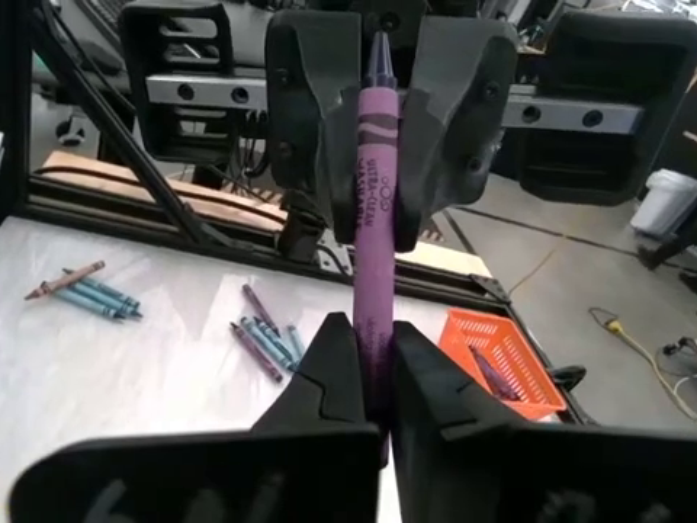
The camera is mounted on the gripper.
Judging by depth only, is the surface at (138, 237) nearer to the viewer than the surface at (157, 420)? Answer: no
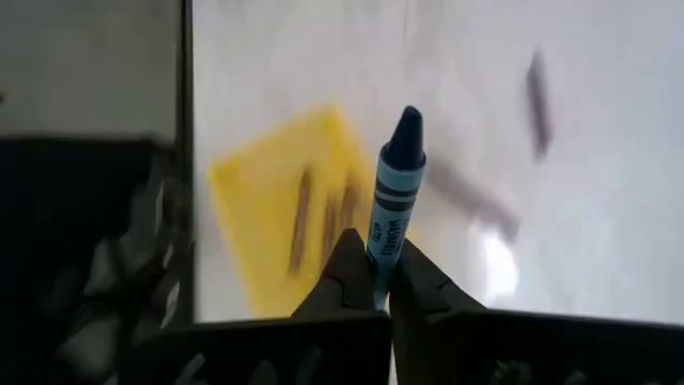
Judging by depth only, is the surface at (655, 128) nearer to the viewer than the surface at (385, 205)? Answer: no
